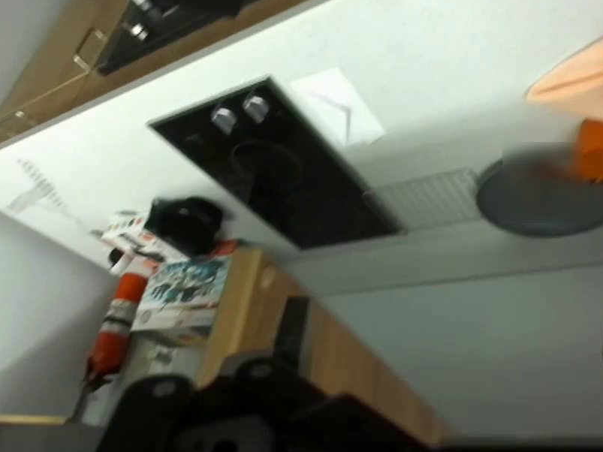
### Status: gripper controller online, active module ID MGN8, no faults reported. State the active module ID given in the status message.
The active module ID is MGN8.

### does the point at 378,408 exceed 90 centimetres in distance from the camera
no

### Find the distance between the point at 196,259 and the camera. I need it in centimetres. No need to be exact. Don't use digits.
one hundred forty-six centimetres

### Estimate, in the real 3D scene, the distance from the door @ 348,370 to the point at 79,208. I need it in centimetres. No need to be exact. Don't use digits.
one hundred twenty-four centimetres

### Can you tell me whether the door @ 348,370 or the point at 356,240 is closer to the camera?
the door @ 348,370

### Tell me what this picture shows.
A tilted view of a kitchen counter with a black two-knob cooktop, a sheet of white paper, a round dark object and a cluster of boxes, with part of a black gripper at the bottom.

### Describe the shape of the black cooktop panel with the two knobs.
It is a long rectangle with straight edges.

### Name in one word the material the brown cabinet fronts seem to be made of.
Wood

